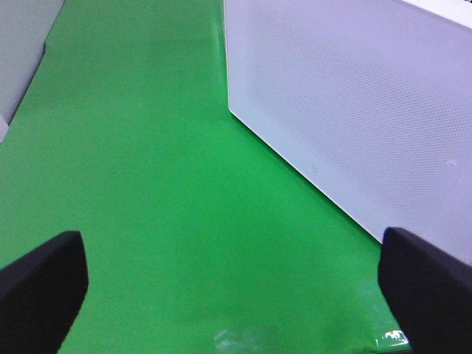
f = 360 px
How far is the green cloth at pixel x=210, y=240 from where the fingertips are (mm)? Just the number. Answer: 307
